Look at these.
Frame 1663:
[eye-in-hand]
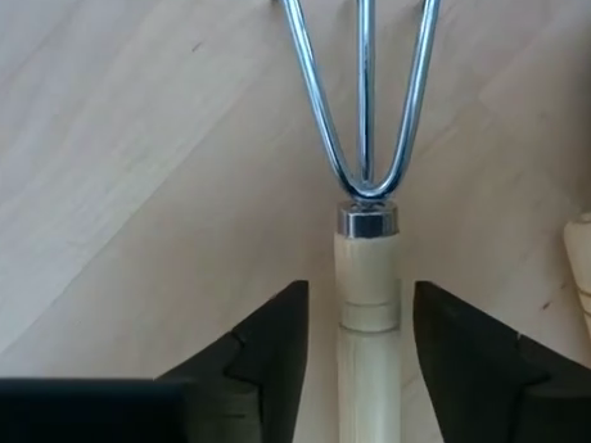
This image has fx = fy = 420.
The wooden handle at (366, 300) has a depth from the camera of 0.102 m.
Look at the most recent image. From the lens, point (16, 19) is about 0.113 m away.
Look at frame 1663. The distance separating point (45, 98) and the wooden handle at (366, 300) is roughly 0.100 m.
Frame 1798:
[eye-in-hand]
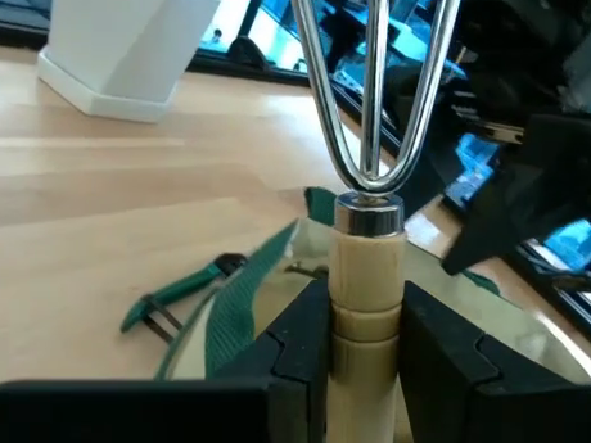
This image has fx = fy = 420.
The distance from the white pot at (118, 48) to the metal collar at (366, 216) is 0.365 m.
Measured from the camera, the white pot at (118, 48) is 0.372 m away.
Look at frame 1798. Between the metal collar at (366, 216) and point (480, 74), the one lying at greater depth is point (480, 74).
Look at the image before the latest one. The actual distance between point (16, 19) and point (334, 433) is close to 0.146 m.
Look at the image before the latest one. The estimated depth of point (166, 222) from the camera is 0.119 m.
